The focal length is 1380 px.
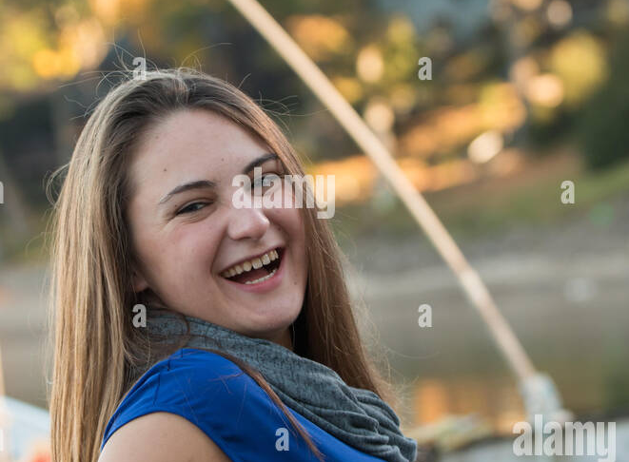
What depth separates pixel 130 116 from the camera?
1724 millimetres

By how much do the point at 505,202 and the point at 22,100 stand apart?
16.0 m

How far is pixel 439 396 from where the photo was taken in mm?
15941

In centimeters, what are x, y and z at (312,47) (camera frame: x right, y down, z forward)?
(-5, -465, 3481)

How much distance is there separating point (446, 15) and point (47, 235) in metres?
36.5

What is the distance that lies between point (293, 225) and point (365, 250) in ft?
97.6

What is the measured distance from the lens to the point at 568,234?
1150 inches

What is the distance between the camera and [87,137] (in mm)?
1752

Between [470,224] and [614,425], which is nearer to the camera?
[614,425]

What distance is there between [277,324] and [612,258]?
1067 inches

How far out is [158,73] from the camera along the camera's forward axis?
5.87 feet

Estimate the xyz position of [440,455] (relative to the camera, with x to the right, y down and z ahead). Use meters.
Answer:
(0.82, 1.46, 8.96)

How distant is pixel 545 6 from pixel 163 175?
35557 millimetres

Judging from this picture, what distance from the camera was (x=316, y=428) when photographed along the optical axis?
5.27 ft

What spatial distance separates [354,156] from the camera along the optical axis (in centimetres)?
3651

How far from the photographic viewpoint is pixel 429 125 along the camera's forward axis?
36.2 metres

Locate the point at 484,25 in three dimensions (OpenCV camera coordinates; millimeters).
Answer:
(4543, -5498, 36889)

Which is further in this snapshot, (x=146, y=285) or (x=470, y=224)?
(x=470, y=224)

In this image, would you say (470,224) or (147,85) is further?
(470,224)

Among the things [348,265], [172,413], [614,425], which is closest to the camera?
[172,413]

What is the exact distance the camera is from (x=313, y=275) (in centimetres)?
192

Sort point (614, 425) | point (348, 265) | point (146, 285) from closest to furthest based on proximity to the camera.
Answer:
point (146, 285), point (348, 265), point (614, 425)

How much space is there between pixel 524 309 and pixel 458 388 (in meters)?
8.22
